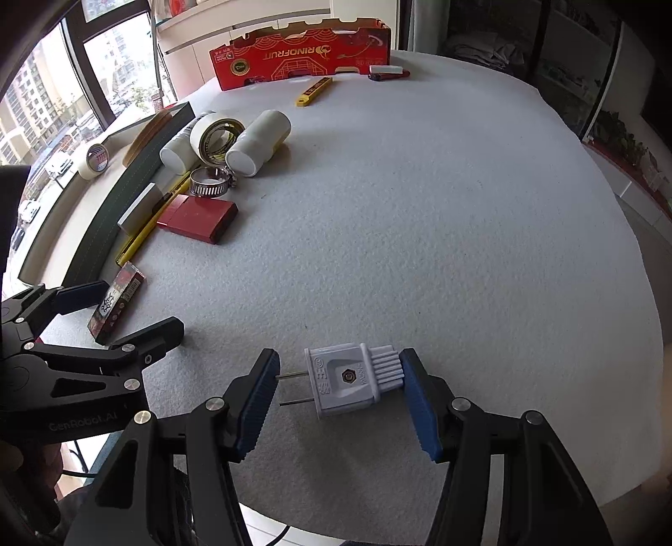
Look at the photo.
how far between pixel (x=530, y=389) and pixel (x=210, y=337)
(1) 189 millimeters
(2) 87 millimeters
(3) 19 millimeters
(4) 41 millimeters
(1)
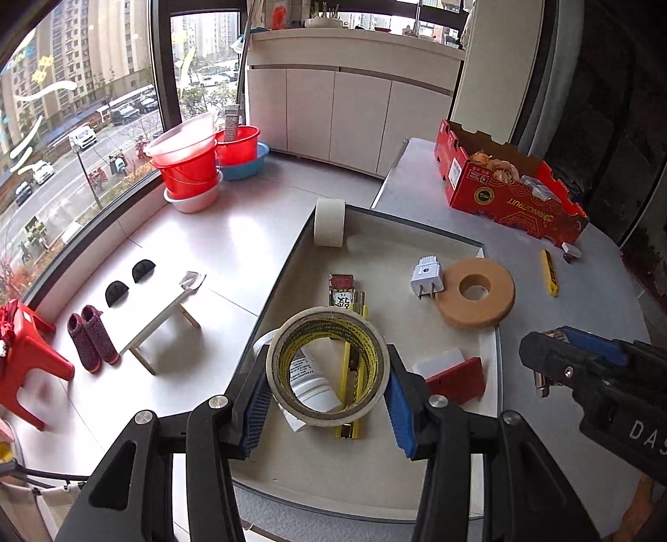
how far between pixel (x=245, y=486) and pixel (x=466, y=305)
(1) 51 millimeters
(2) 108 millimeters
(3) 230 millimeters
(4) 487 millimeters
(3)
